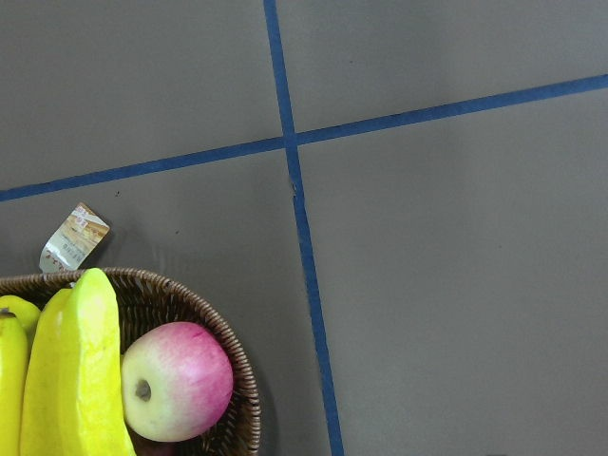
| the spot at [288, 399] camera depth | 364 millimetres |
| distance camera to the pink-and-green apple at [176, 379] | 288 millimetres |
| distance from camera to the spot at [76, 376] | 278 millimetres |
| the spot at [395, 219] camera range | 352 millimetres |
| distance from camera to the spot at [438, 141] | 348 millimetres |
| the spot at [507, 89] distance from viewpoint | 340 millimetres |
| the spot at [129, 362] distance to camera | 300 millimetres |
| the spot at [490, 180] z distance from camera | 342 millimetres |
